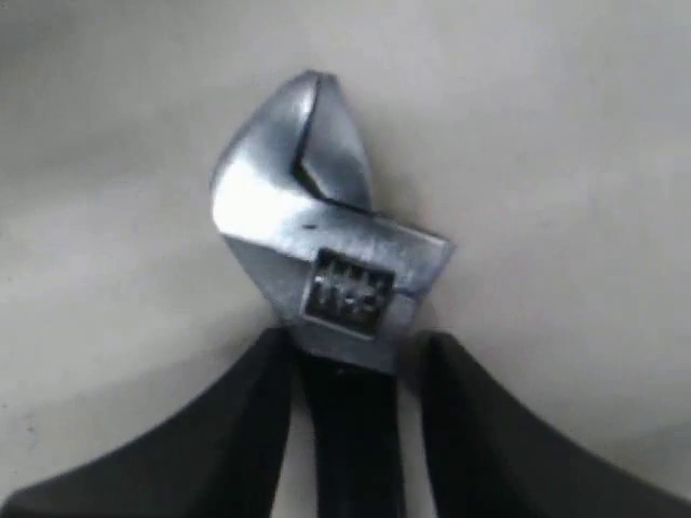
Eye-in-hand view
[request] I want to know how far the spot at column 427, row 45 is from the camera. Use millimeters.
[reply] 110mm
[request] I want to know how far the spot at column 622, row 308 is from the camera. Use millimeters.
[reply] 118mm
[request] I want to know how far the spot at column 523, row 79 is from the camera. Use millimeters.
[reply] 110mm
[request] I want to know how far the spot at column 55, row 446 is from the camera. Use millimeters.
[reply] 126mm
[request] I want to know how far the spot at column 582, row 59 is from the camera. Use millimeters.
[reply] 109mm
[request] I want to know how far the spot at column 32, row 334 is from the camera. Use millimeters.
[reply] 121mm
